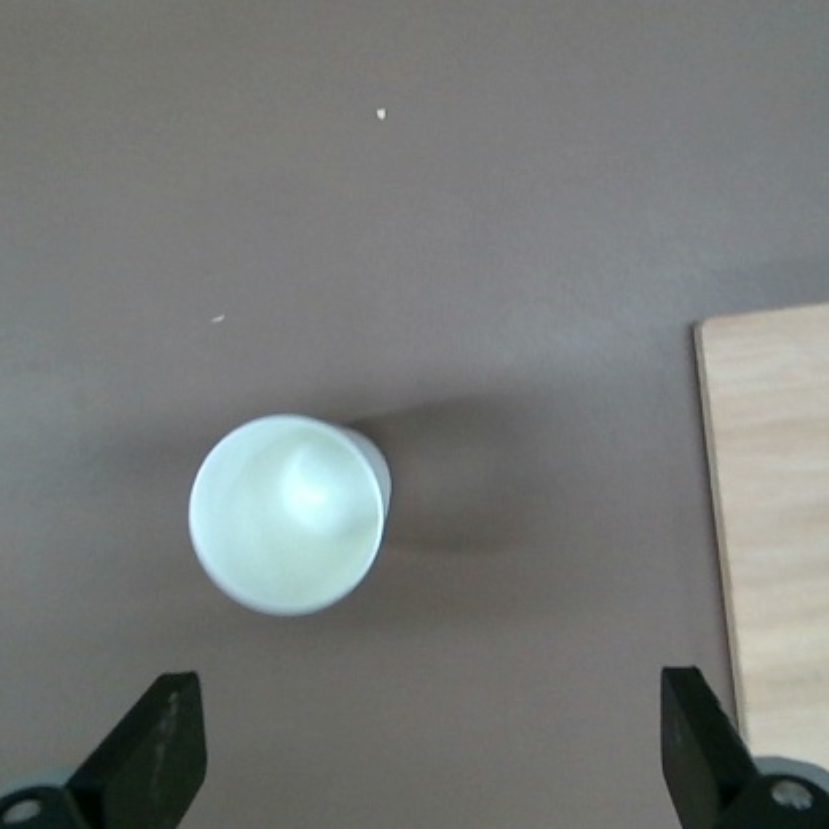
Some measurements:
(1) How far in front of the end effector tip, along its axis, is the cup? (Unit: cm)
Solution: 20.3
(2) To get my fingers lined up with the cup, which way and how far do I move sideways? (Unit: cm) Count right as positive.
Solution: -7.9
